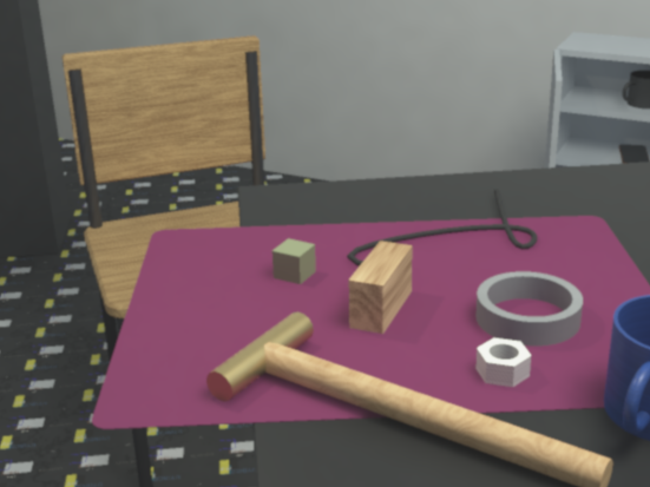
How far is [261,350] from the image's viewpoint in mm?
792

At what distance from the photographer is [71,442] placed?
2231 millimetres

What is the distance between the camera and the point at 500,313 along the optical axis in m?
0.84

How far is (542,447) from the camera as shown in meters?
0.67

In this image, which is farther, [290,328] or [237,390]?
[290,328]

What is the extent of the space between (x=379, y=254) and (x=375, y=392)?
0.19 meters

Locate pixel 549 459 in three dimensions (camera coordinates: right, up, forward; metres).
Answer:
(0.155, -0.149, 0.662)

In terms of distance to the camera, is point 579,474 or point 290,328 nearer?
point 579,474

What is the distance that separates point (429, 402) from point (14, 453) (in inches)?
67.38

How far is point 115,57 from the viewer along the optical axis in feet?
6.74

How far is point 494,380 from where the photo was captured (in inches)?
30.65

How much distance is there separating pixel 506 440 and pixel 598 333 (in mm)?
212

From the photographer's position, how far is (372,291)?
0.84 m

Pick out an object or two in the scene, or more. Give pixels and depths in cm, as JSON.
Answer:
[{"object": "hammer", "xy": [402, 406], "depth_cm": 72.3}, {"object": "nut", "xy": [503, 362], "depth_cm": 77.2}, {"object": "block", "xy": [380, 287], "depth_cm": 83.8}]

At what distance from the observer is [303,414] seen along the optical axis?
752 mm

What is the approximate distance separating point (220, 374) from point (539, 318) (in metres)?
0.28

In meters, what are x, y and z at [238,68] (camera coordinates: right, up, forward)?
(-0.191, 0.388, 2.153)

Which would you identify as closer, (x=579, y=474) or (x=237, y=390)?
(x=579, y=474)
